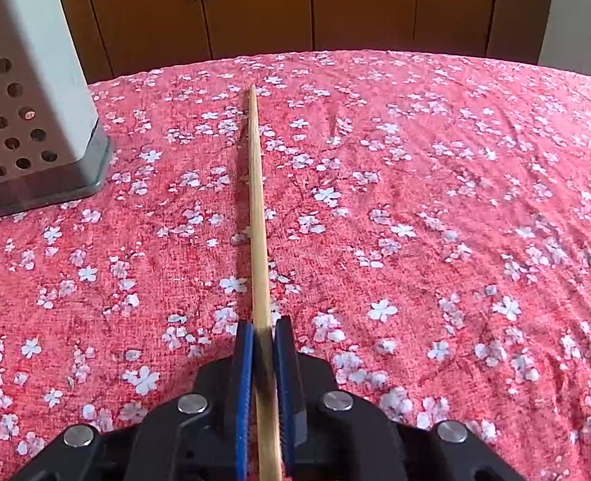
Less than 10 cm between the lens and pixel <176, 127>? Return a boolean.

false

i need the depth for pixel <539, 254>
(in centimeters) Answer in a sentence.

Its depth is about 15.2 cm.

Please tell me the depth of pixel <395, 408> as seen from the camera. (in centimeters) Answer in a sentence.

I'd say 11.2 cm.

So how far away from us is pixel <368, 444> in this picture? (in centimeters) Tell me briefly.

6.6 cm.

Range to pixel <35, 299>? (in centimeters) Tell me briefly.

Depth: 13.9 cm.

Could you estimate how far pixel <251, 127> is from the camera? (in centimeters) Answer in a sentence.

That's 21.2 cm.

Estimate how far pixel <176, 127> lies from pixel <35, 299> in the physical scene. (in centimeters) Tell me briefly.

Around 13.8 cm, point to point.

